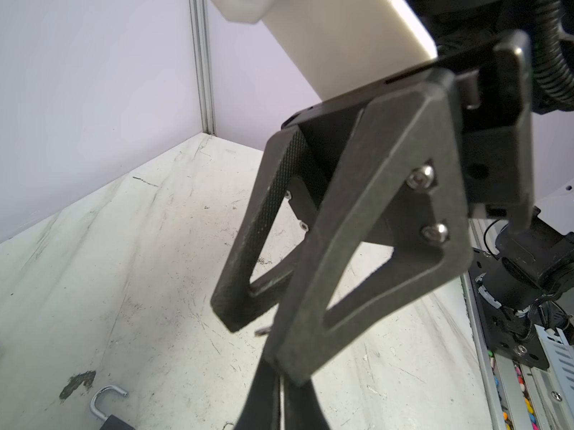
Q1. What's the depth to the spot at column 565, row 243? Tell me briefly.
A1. About 306 mm.

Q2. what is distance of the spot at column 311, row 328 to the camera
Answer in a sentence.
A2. That's 67 mm.

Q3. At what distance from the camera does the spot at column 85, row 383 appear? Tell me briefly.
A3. Depth: 261 mm.

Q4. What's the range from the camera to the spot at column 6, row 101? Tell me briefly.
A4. Roughly 351 mm from the viewpoint.

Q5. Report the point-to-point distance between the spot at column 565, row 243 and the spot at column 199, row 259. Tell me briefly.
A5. ~499 mm

